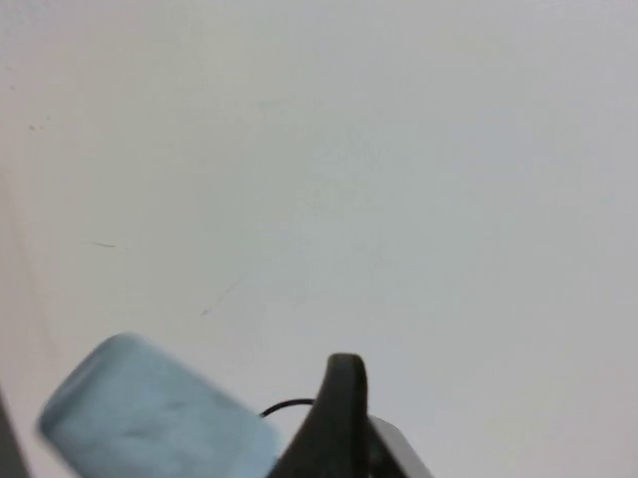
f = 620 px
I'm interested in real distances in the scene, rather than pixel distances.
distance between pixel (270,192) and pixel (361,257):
119 millimeters
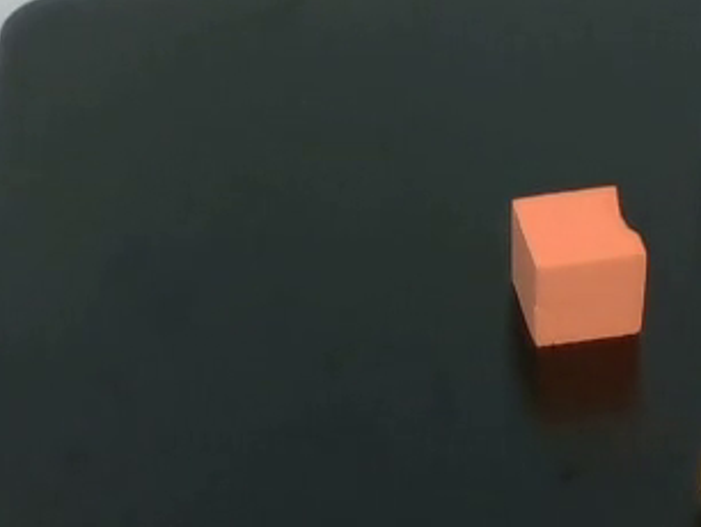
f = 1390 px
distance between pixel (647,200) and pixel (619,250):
81 millimeters
